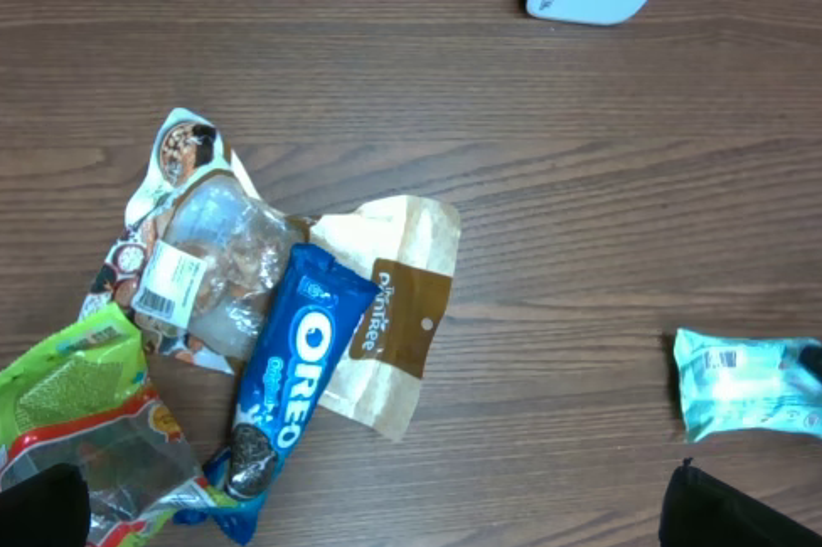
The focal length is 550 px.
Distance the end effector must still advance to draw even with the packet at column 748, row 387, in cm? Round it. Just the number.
26

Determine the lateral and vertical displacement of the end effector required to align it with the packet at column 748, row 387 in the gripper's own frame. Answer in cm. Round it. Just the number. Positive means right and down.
(+28, +16)

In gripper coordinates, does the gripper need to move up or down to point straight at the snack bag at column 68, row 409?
down

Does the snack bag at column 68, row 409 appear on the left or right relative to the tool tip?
left

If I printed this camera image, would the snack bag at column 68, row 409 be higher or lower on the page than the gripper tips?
higher

